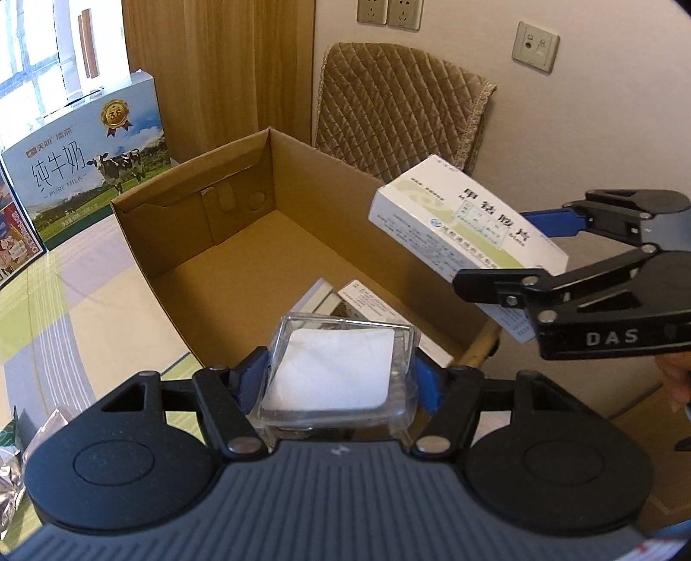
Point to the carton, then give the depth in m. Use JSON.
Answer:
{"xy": [298, 241], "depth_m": 0.410}

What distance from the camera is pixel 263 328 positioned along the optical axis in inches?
12.77

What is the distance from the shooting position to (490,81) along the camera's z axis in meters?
0.48

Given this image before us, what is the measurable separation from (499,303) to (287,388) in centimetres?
10.4

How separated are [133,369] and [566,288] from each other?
1.186 feet

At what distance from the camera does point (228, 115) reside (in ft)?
2.13

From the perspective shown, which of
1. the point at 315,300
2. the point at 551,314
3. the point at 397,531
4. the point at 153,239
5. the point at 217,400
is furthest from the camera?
the point at 153,239

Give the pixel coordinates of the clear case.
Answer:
(337,375)

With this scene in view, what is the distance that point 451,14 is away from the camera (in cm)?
45.7

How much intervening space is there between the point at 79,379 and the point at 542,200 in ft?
2.72

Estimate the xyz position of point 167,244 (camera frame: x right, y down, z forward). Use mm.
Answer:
(-201, -37, 339)

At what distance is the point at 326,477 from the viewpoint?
0.05 meters

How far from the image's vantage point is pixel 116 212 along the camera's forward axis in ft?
0.86

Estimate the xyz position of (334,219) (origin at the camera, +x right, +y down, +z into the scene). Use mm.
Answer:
(-6, -65, 362)

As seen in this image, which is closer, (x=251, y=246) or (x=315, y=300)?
(x=315, y=300)

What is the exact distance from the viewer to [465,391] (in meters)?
0.08

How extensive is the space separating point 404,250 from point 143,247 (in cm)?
28.2

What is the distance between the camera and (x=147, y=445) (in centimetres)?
5.3

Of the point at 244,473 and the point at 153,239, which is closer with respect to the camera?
the point at 244,473
